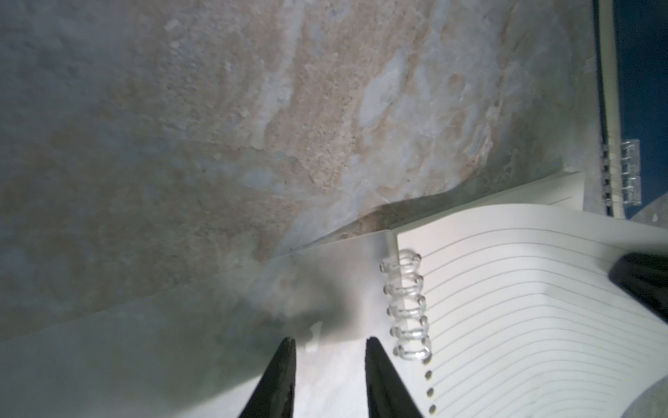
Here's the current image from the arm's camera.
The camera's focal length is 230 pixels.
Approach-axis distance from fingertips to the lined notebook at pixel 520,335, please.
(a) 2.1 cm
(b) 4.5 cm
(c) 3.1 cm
c
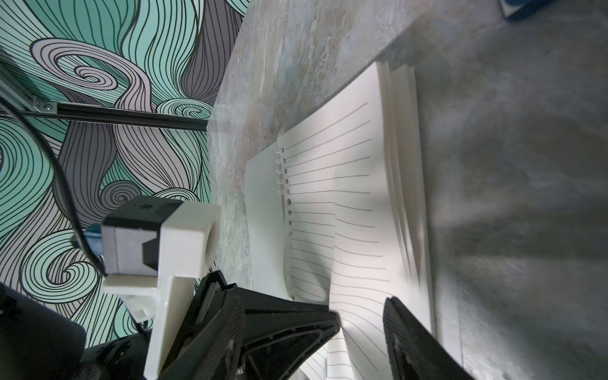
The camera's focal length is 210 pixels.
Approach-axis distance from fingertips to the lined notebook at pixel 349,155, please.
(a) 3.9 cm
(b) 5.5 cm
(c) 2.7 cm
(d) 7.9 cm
d
